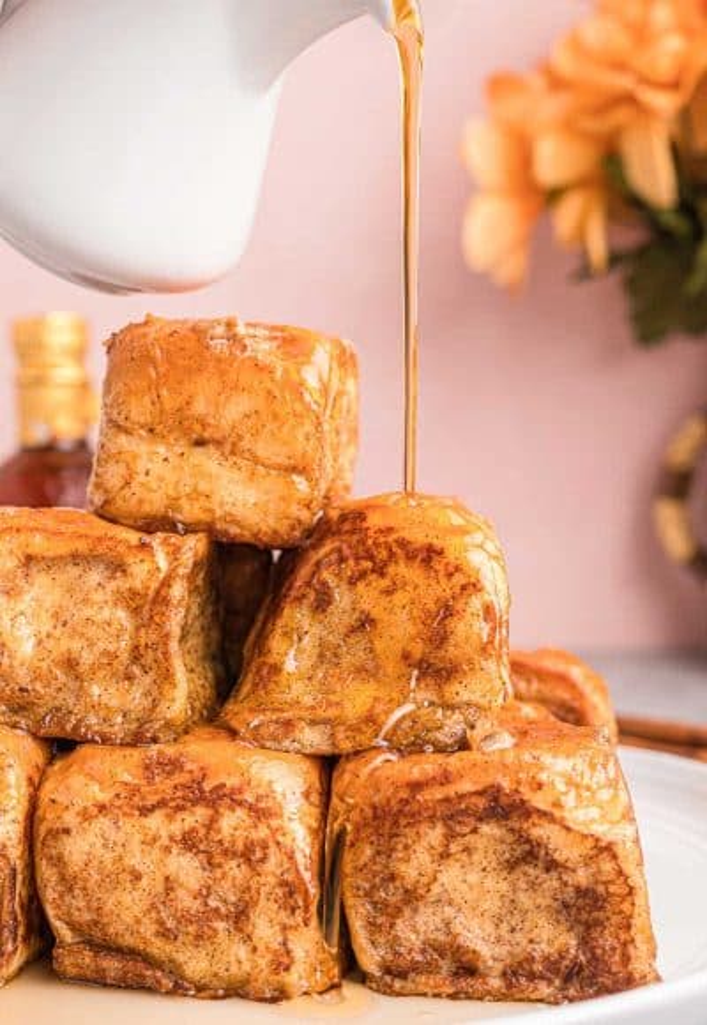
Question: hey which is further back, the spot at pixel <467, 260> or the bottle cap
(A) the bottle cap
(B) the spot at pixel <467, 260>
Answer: (B) the spot at pixel <467, 260>

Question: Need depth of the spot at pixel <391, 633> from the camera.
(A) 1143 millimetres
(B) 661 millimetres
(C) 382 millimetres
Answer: (B) 661 millimetres

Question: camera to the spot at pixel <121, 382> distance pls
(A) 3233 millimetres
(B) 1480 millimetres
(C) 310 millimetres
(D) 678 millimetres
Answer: (D) 678 millimetres

